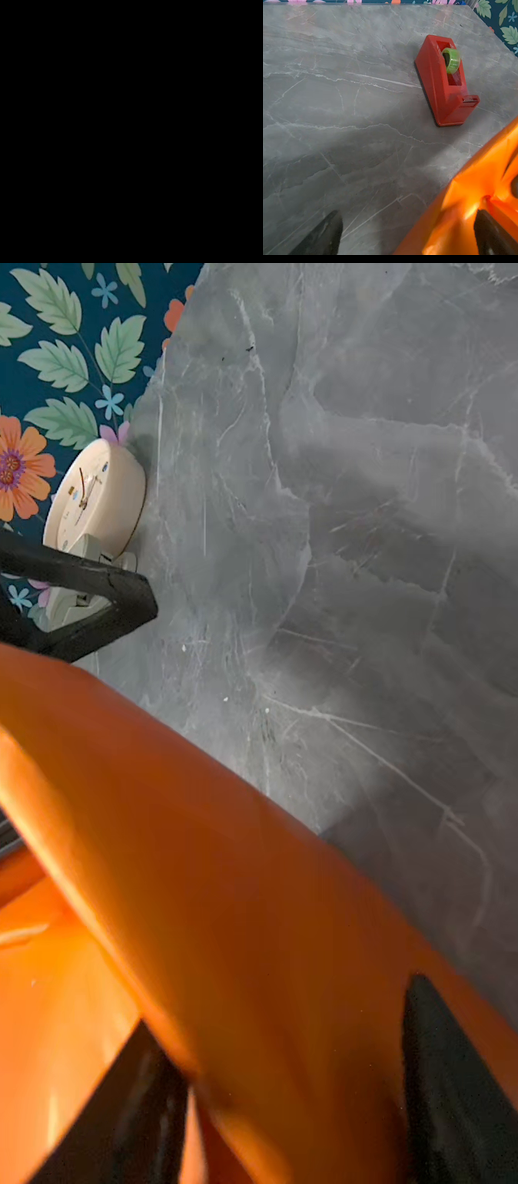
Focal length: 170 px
(1) Should the jaws be shifted right to match up with the red tape dispenser @ column 448, row 82? (yes/no)
Solution: Yes
(2) How far must the jaws travel forward to reach the level of the red tape dispenser @ column 448, row 82 (m)? A rough figure will do.
Solution: About 0.24 m
